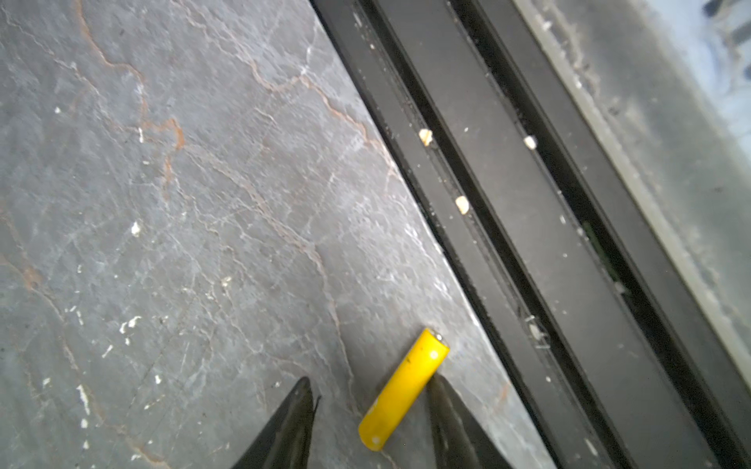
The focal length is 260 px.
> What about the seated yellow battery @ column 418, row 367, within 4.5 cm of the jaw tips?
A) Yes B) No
A) Yes
